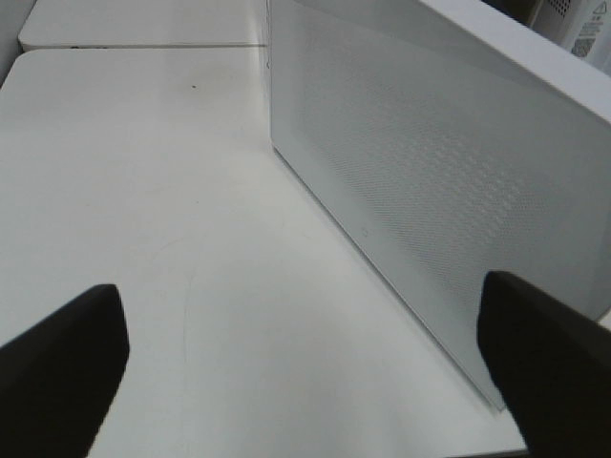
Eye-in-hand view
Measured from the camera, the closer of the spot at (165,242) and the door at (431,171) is the door at (431,171).
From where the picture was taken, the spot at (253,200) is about 503 millimeters away.
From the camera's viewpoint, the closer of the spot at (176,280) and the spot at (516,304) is the spot at (516,304).
